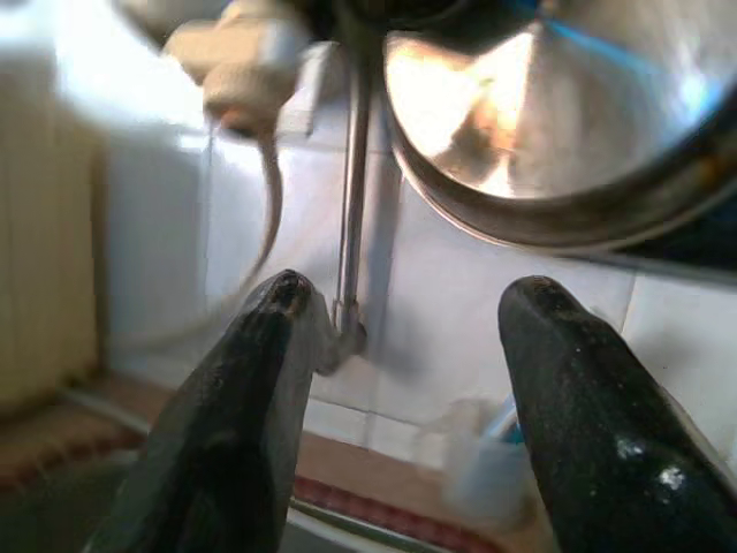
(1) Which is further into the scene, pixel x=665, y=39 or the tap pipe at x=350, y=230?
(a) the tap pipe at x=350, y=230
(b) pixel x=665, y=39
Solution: a
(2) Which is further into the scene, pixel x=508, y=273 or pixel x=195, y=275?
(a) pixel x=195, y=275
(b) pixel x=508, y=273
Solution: a
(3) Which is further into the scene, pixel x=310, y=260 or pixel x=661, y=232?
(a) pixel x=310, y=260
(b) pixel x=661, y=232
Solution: a
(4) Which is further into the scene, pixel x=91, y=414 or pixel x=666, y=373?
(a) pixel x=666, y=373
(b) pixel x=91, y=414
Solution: b
